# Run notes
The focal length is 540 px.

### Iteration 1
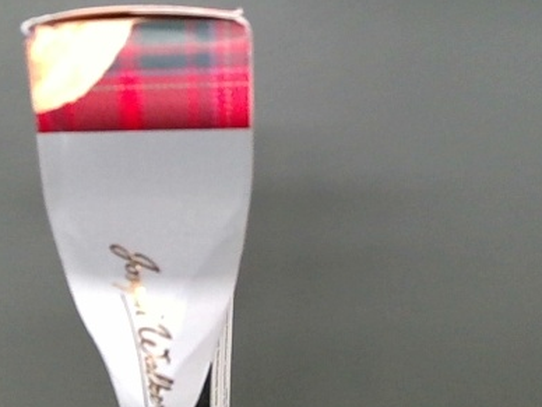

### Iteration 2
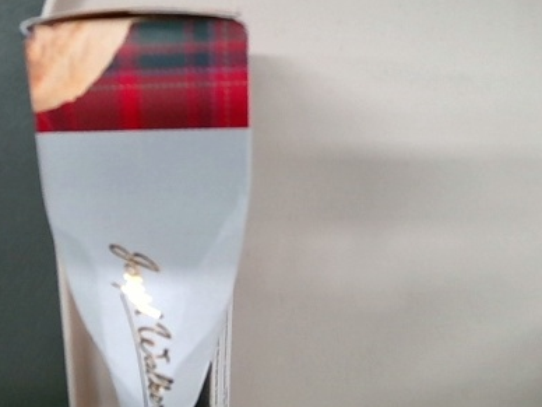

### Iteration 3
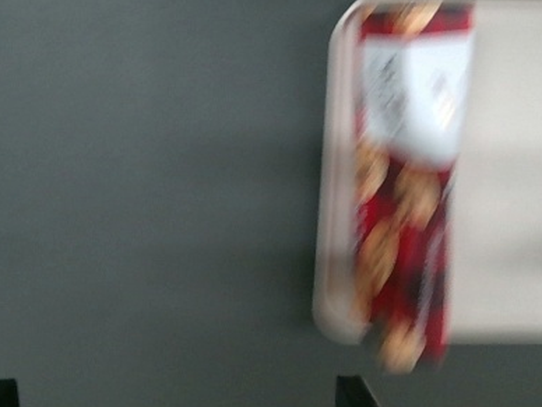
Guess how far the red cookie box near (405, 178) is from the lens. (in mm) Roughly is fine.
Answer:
358 millimetres
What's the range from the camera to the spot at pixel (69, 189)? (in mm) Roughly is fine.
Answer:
407 millimetres
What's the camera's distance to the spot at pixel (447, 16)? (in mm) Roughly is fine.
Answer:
332 millimetres
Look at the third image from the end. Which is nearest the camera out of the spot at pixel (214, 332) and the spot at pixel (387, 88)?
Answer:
the spot at pixel (214, 332)
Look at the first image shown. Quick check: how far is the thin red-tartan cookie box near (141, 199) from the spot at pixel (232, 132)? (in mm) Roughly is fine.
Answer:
22 millimetres
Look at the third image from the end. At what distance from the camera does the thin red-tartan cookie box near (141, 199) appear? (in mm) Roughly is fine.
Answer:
103 millimetres
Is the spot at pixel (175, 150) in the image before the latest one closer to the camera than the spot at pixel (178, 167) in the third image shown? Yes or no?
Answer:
yes
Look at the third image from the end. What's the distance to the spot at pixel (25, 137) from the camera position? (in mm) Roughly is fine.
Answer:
432 millimetres
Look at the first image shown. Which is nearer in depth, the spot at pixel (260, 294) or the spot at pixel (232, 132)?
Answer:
the spot at pixel (232, 132)
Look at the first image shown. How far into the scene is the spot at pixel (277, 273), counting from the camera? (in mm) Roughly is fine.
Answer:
500 millimetres
